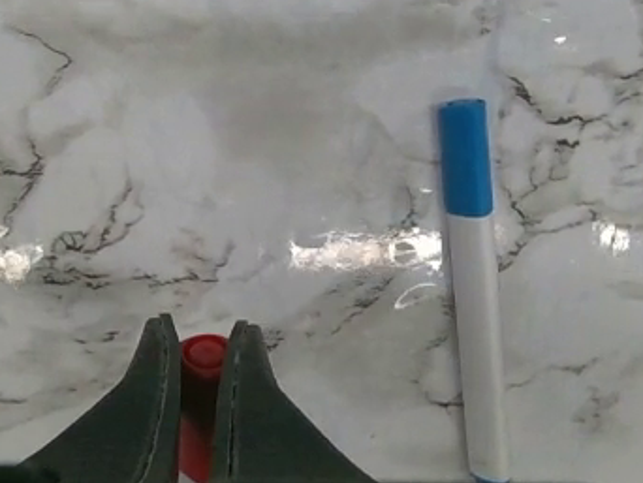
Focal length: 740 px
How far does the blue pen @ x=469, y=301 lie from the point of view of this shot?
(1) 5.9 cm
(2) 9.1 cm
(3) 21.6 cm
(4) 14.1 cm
(3) 21.6 cm
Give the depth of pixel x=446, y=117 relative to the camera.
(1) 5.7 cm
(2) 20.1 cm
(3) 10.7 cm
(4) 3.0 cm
(2) 20.1 cm
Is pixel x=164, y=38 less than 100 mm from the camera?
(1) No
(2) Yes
(1) No
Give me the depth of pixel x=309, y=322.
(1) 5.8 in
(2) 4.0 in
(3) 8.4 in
(3) 8.4 in
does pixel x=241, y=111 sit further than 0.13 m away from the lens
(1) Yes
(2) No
(1) Yes
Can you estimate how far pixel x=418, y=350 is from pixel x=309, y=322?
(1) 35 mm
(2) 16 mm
(1) 35 mm
